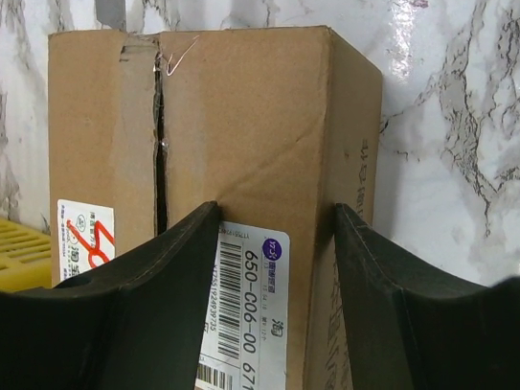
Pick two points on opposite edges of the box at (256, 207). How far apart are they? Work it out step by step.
True span ≈ 16.1 cm
Edges: (51, 207), (372, 207)
Span in pixels = 372 - 51 = 321 px
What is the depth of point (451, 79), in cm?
19.4
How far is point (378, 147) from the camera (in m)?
0.212
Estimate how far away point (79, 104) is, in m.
0.168
